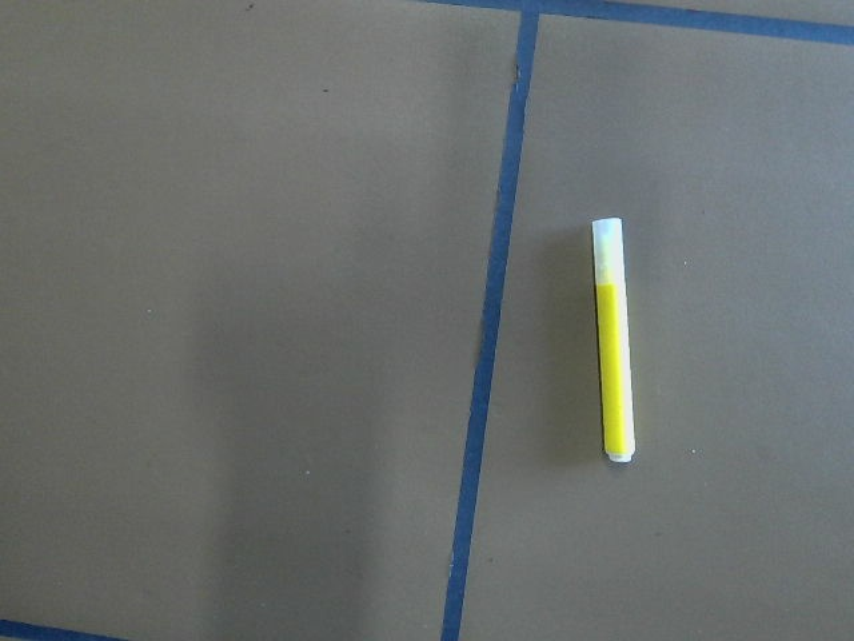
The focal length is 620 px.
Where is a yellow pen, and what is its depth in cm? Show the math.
Location: (613, 341)
Edge pixels: (606, 219), (620, 462)
Size in pixels = √((620 - 606)² + (462 - 219)²) = 243 px
Real size ≈ 13.2 cm
Depth = focal length · real size / size in pixels = 620 · 13.2 / 243 = 33.7 cm
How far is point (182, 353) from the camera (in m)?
0.36
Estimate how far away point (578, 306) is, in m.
0.35
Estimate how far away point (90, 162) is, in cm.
35.9
